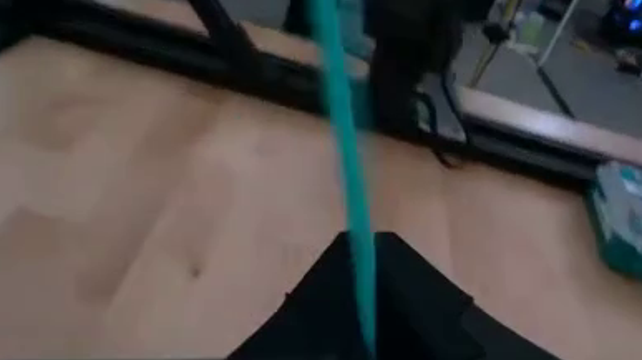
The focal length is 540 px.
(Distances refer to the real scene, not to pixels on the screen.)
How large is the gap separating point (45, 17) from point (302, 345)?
1.848ft

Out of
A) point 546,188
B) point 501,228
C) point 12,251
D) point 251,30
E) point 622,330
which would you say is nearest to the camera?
point 12,251

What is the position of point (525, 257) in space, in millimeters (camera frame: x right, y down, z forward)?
(167, 64, 448)

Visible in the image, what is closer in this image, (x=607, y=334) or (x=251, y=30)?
(x=607, y=334)

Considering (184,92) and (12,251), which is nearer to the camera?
(12,251)

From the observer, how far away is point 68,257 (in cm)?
32.3

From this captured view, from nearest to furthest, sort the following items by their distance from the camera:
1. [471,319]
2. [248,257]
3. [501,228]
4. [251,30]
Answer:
[471,319] < [248,257] < [501,228] < [251,30]

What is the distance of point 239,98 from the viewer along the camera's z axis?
52.6 cm

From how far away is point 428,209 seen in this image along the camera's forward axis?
1.531ft

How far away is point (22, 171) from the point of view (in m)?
0.37

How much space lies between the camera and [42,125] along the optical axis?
415mm

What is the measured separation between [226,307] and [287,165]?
0.535 ft

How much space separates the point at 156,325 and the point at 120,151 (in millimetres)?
165

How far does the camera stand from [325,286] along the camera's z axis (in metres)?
0.08

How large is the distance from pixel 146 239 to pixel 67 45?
0.907 feet

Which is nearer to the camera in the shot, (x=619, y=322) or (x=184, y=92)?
(x=619, y=322)

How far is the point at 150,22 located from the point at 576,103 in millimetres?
3216

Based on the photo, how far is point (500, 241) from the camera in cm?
45.8

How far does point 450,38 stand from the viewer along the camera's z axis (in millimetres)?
487

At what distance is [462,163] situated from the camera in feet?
1.78

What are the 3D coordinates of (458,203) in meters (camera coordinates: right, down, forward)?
(0.123, 0.020, 0.486)

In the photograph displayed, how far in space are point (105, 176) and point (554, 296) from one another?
351mm

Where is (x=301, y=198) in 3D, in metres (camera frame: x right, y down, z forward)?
(-0.016, 0.014, 0.431)
